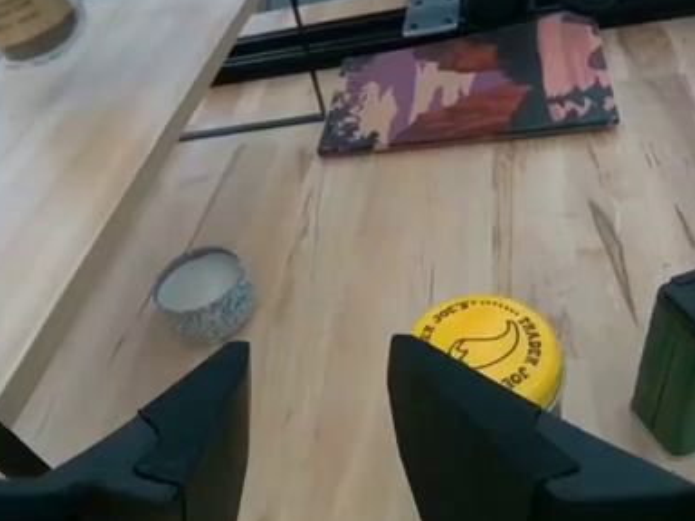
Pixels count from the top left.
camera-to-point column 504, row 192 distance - 410 millimeters
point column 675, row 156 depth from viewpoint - 401 millimeters
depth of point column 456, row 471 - 80 millimeters
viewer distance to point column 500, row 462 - 68 millimeters
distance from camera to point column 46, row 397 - 354 millimeters
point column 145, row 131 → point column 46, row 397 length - 199 millimeters
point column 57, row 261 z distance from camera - 208 millimeters
